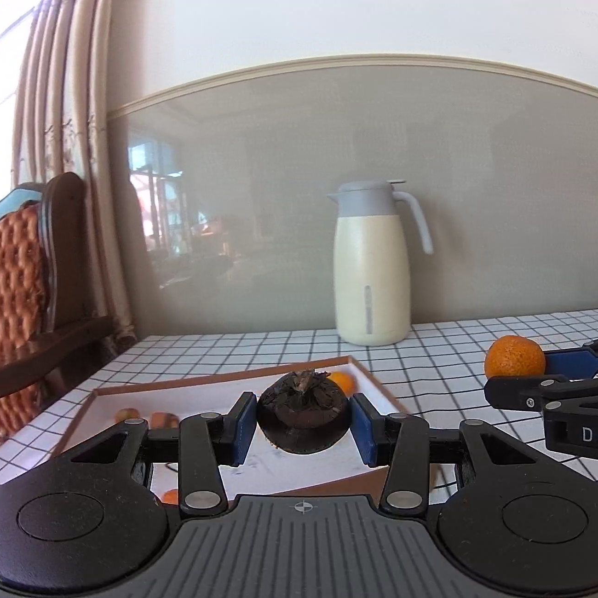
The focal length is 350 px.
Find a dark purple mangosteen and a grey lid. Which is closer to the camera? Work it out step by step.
Dark purple mangosteen: pixel (303, 412), depth ≈ 13.7 cm
Grey lid: pixel (367, 201), depth ≈ 52.5 cm
Depths: 13.7 < 52.5
Closer: dark purple mangosteen
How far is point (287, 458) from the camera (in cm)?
31.1
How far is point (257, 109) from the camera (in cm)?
62.3
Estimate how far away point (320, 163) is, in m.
0.643
